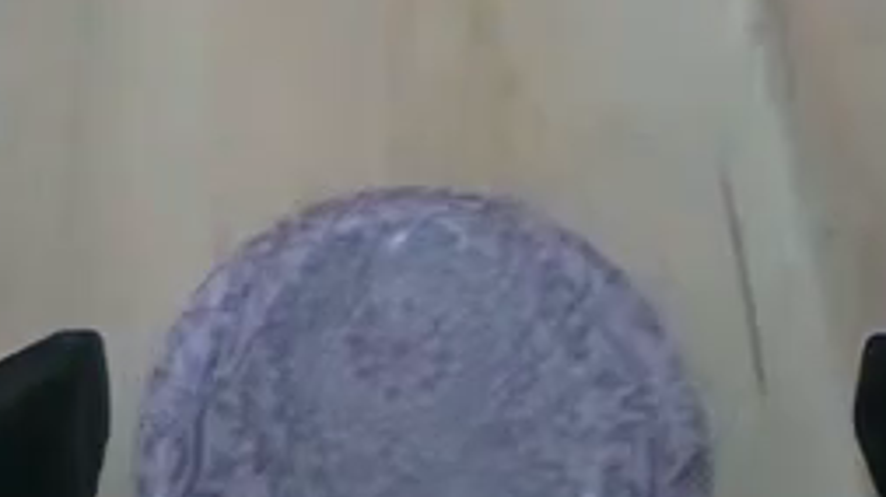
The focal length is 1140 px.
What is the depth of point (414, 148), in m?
0.17
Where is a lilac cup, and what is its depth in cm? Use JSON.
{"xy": [425, 470], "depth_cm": 11.7}
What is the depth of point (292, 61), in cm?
17.8
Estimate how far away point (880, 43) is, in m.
0.18
